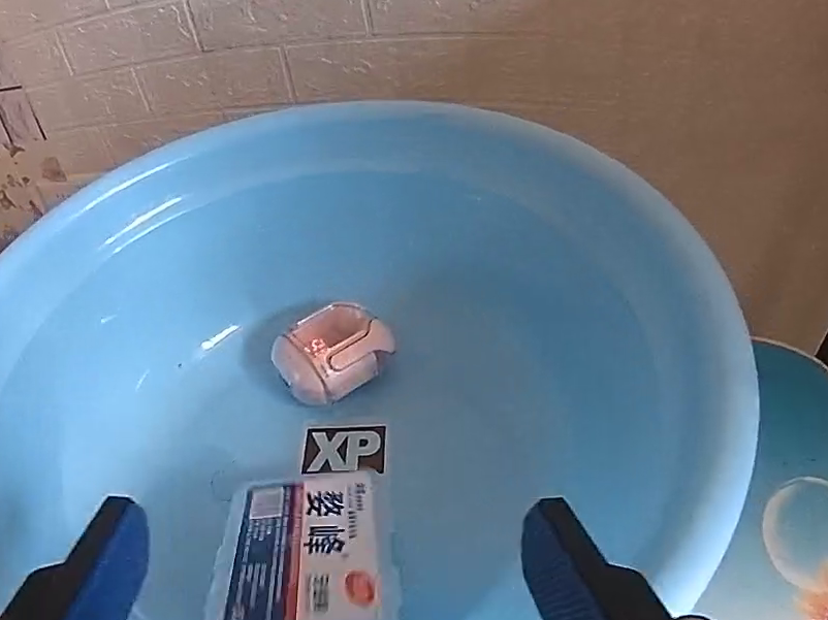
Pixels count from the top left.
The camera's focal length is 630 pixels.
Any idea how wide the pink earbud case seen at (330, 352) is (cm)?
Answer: 4.6 centimetres
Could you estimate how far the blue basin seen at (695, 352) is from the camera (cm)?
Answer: 14.5 centimetres
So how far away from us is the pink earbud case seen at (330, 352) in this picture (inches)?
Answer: 9.8 inches
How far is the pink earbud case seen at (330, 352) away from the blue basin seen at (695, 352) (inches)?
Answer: 5.6 inches
